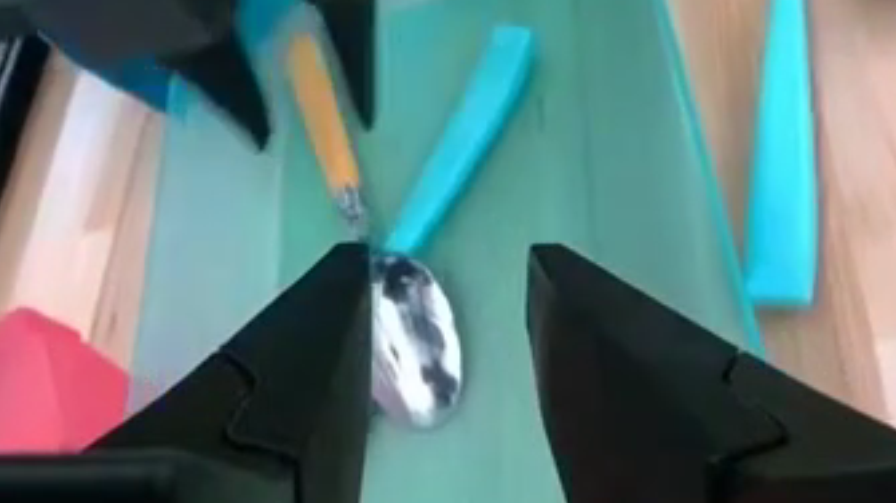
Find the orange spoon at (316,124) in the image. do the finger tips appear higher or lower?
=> The finger tips are lower in the image.
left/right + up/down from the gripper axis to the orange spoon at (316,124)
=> Move 3.2 cm to the left and 6.8 cm down.
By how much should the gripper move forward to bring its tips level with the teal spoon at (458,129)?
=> Roughly 21.3 cm ahead of the tips.
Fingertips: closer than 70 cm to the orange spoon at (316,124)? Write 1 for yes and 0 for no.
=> 1
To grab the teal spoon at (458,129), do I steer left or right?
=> For the teal spoon at (458,129), it's right.
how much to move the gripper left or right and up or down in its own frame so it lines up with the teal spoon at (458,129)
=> To line the gripper up with the teal spoon at (458,129) in its own frame, it should move 2.4 cm to the right and 5.6 cm down.
